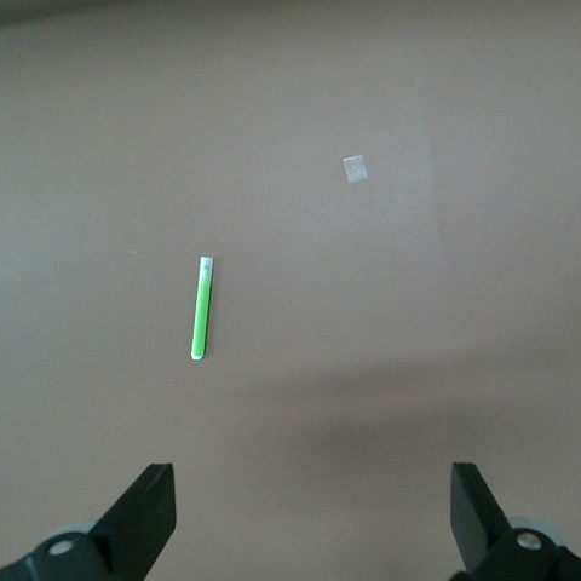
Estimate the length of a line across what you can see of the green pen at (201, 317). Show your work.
Physical size ≈ 13.0 cm
Edge pixels: (197, 358), (207, 257)
Size in the image = √((207 − 197)² + (358 − 257)²) = 101 px
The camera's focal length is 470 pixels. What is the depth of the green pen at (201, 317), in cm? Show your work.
Depth = focal length × physical size ÷ size in the image = 470 × 13.0 ÷ 101 = 60.5 cm
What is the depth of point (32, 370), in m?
0.627
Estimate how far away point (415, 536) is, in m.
0.602
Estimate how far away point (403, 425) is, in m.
0.593
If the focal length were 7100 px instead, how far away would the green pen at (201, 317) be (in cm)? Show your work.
Depth = focal length × physical size ÷ size in the image = 7100 × 13.0 ÷ 101 = 913.9 cm
